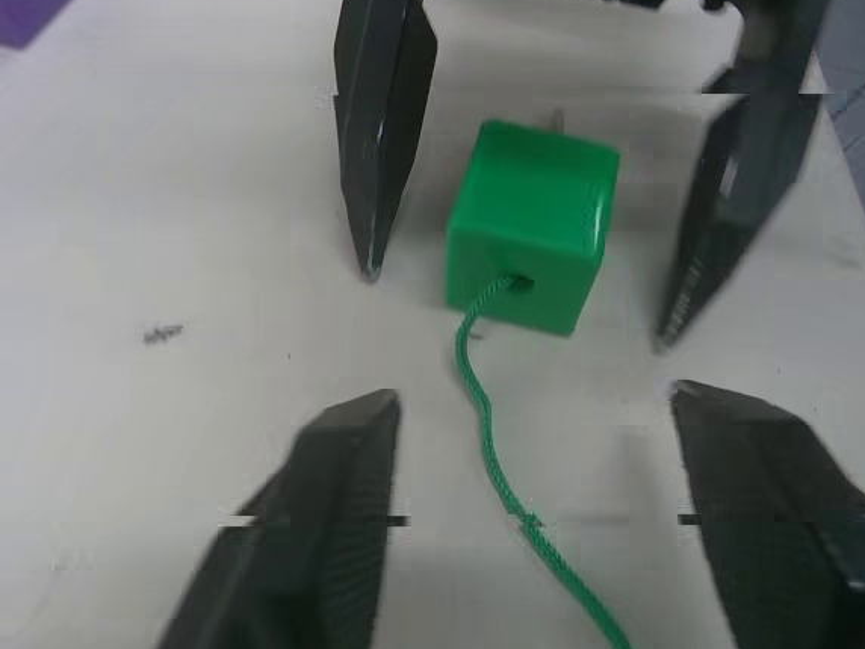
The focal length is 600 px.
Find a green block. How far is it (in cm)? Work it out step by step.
Location: (533, 212)
Edges: (505, 320), (552, 134)
Size in pixels = sqrt((552 - 505)^2 + (320 - 134)^2) = 192 px
Physical size: about 3.8 cm
Depth = focal length * physical size / size in pixels = 600 * 3.8 / 192 = 11.9 cm
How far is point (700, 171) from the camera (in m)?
0.117
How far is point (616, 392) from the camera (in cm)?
12.0
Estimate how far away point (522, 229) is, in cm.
10.6
